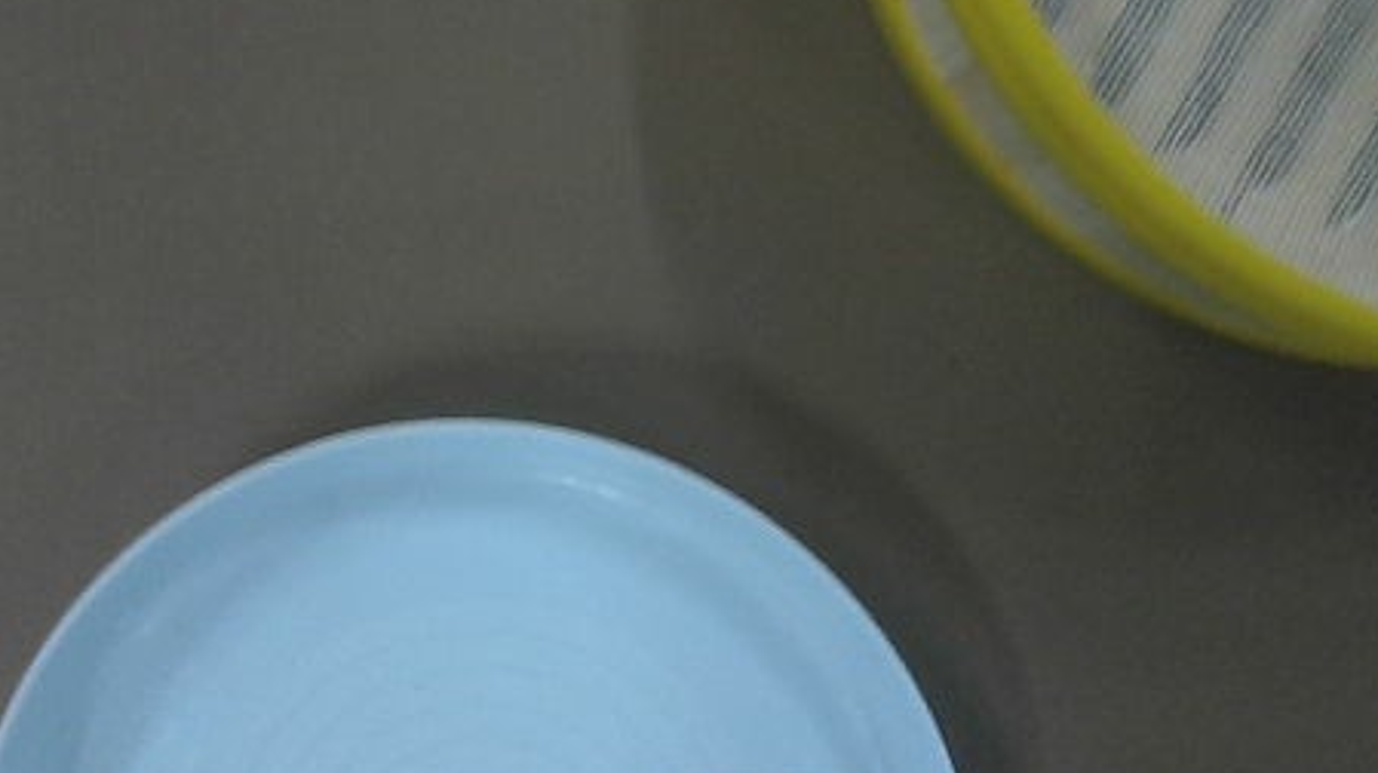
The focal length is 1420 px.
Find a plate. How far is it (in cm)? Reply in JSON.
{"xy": [354, 740], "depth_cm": 26.9}
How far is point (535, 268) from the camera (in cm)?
27.2
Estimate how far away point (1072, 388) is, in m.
0.270
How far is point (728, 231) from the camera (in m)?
0.271
